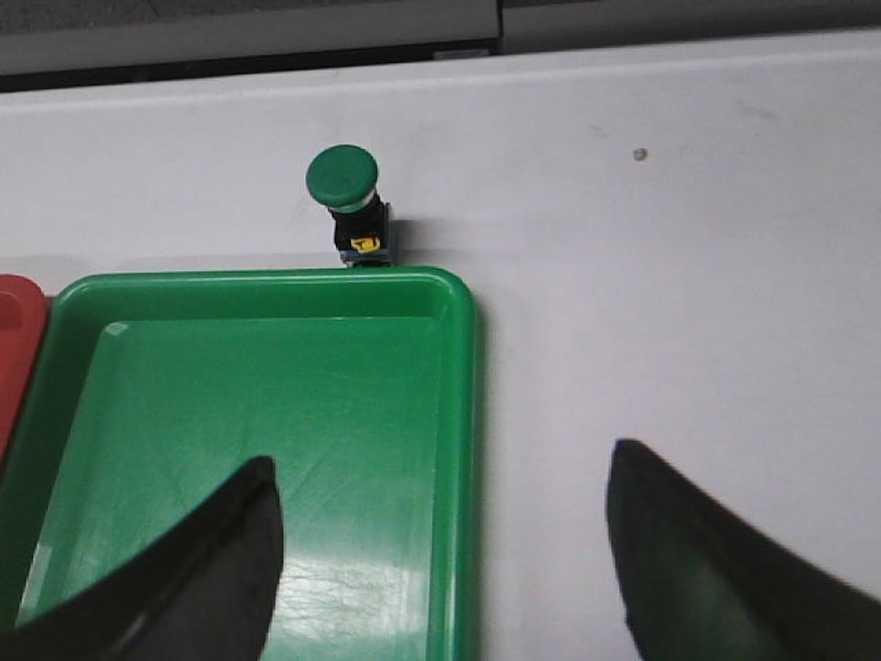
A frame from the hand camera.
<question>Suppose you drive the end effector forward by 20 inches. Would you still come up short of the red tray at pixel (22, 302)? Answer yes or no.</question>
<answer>No</answer>
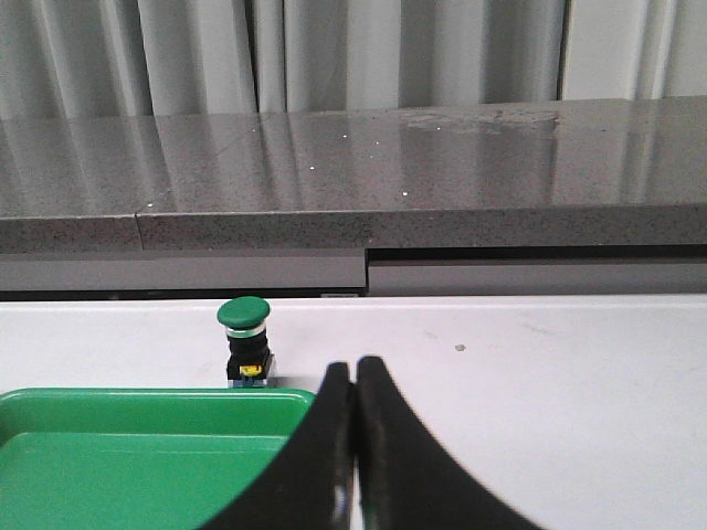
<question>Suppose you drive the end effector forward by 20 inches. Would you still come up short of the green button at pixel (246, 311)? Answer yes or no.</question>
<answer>No</answer>
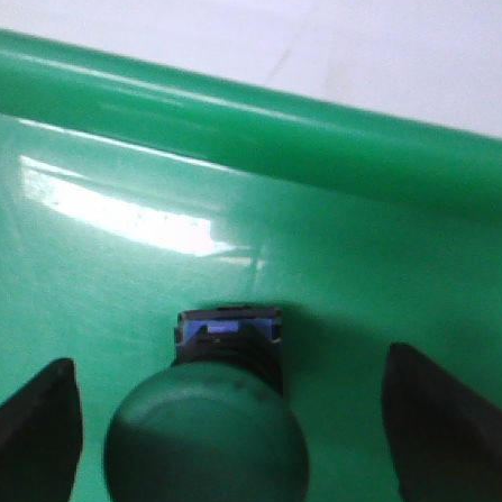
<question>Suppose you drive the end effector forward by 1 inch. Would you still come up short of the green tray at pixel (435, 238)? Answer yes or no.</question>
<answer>Yes</answer>
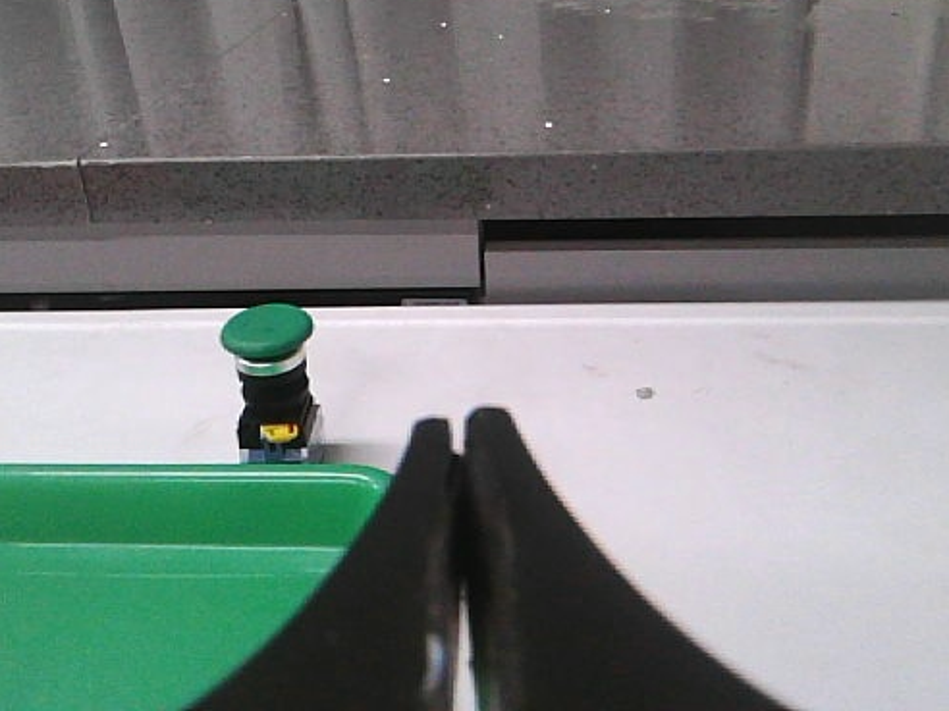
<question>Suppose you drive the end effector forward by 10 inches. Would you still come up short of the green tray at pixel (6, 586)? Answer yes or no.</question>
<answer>No</answer>
